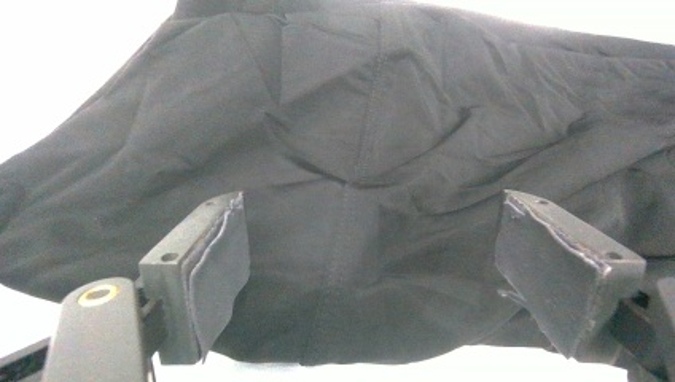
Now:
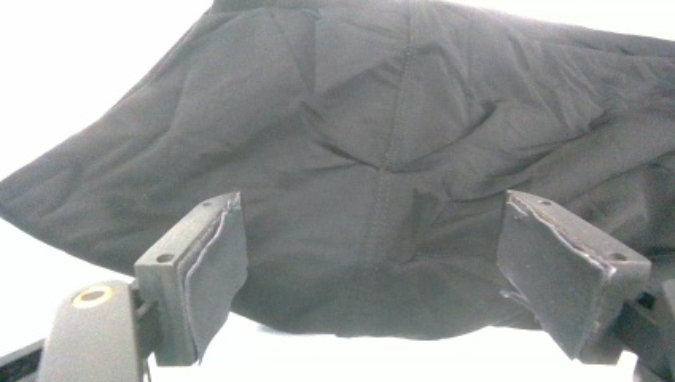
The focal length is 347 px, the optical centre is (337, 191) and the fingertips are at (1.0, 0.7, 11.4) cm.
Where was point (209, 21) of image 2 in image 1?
[171, 28]
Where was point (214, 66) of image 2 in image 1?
[174, 75]
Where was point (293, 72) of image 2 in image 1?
[258, 81]
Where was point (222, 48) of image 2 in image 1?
[184, 57]
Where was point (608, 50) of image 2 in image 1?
[585, 51]
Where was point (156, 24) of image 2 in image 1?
[117, 32]
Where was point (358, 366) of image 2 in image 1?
out of view
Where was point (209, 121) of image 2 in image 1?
[168, 136]
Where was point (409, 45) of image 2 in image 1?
[380, 51]
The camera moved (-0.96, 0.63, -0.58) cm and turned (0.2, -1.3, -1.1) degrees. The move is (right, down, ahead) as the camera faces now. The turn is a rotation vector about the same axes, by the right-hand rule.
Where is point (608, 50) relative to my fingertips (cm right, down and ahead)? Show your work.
In image 1: (585, 51)
Lens distortion: small
Corrected for the turn = (585, 51) rotated by (-0.2, 1.3, 1.1) degrees = (599, 55)
Disparity in x = 599 - 608 = -9 px, too small to triangulate
Depth ≈ 24.9 cm
Right of the camera ≈ 19.7 cm
Down from the camera ≈ -10.3 cm
Offset = (right, down, depth) - fingertips = (19.7, -10.3, 24.9) - (1.0, 0.7, 11.4) = (18.7, -11.0, 13.5) cm
Between the fingers? no
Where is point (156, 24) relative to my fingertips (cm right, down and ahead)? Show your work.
In image 1: (117, 32)
Lens distortion: small
Corrected for the turn = (117, 32) rotated by (-0.2, 1.3, 1.1) degrees = (131, 32)
Disparity in x = 131 - 156 = -25 px
Pixels from centre = 131 - 337 = -206 px
Depth = (focal length * move right - pixels from centre * move ahead) / disparity = (347 * (-0.96) - (-206) * (-0.58)) / (-25) = (-333.12 - 119.48) / (-25) = -452.6 / (-25) = 18.1 cm
Right of the camera = (x - centre x) * depth / focal length = (156 - 337) * 18.1 / 347 = -9.4 cm
Down from the camera = (y - centre y) * depth / focal length = (24 - 191) * 18.1 / 347 = -8.7 cm
Offset = (right, down, depth) - fingertips = (-9.4, -8.7, 18.1) - (1.0, 0.7, 11.4) = (-10.4, -9.4, 6.7) cm
Between the fingers? no
